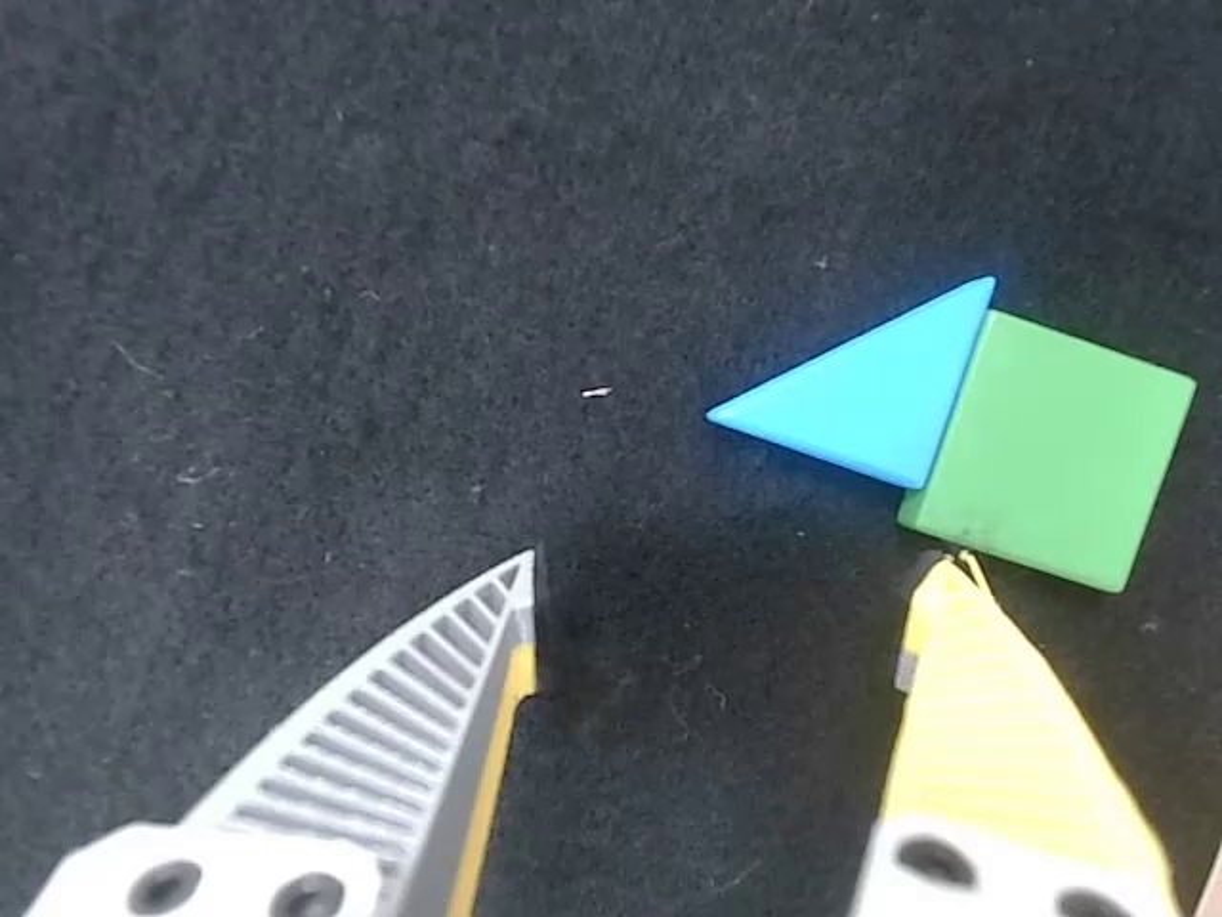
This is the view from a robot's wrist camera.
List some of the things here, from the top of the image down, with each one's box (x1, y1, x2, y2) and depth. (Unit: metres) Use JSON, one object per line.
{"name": "blue triangle block", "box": [706, 277, 997, 489], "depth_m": 0.128}
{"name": "green square block", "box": [899, 311, 1195, 592], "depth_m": 0.130}

